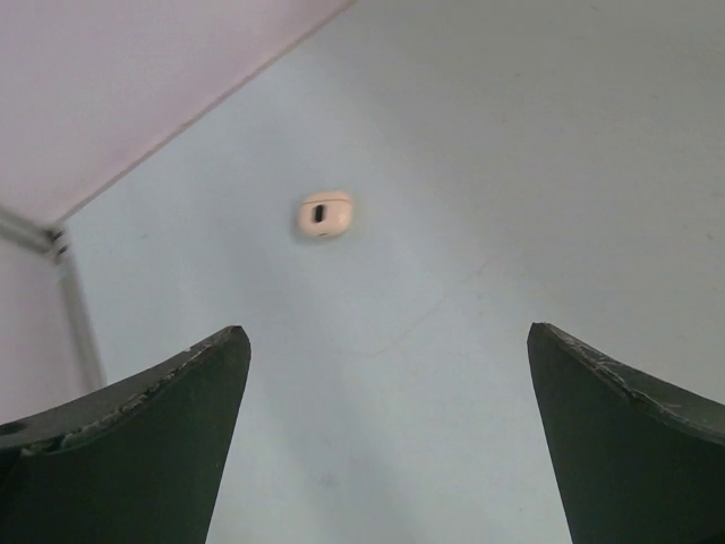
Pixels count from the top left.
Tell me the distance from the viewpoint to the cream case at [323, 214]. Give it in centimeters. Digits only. 47.3
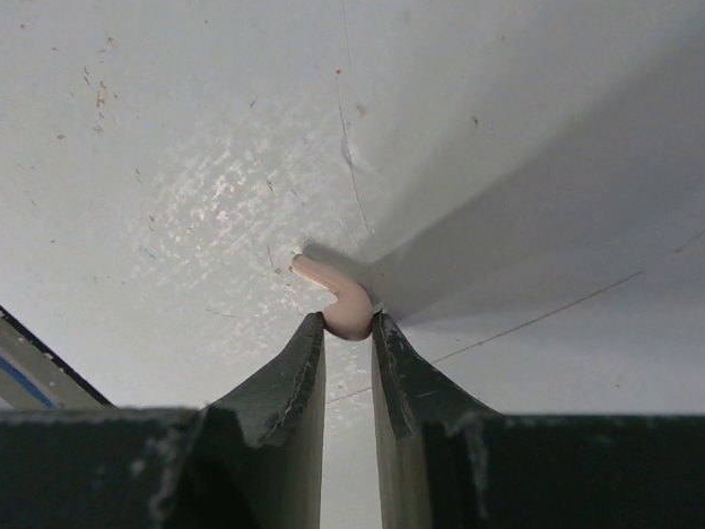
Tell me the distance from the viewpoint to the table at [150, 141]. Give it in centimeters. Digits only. 14.8
